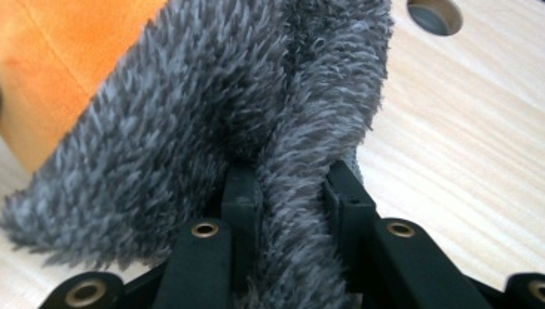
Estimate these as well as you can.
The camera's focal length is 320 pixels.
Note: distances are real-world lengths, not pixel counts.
dist the point at (542, 12) to the point at (170, 179) ... 0.371 metres
the point at (134, 287) to the point at (369, 219) straight line ... 0.053 metres
camera-to-point at (435, 103) distance ... 0.243 metres
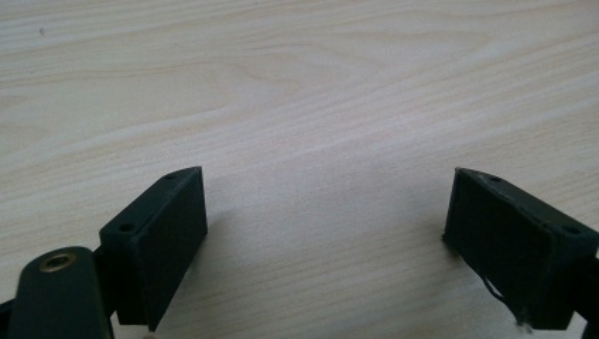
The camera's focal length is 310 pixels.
dist the point at (281, 201) to the point at (195, 160) ... 0.037 metres
the point at (362, 93) to the point at (153, 26) straight line ... 0.111 metres
camera-to-point at (455, 23) distance ... 0.150 metres
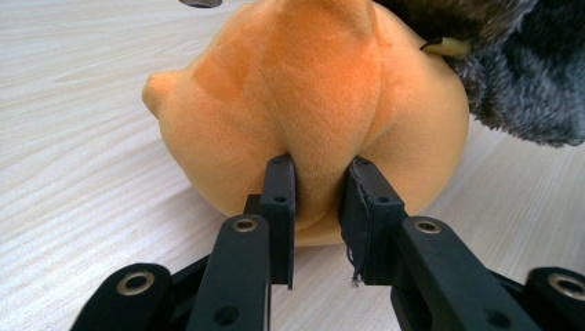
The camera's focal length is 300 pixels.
dist the point at (577, 153) to the point at (184, 309) ... 0.372 metres
the point at (47, 191) to the point at (76, 167) straight line ... 0.019 metres
camera-to-point at (184, 309) distance ... 0.062 metres
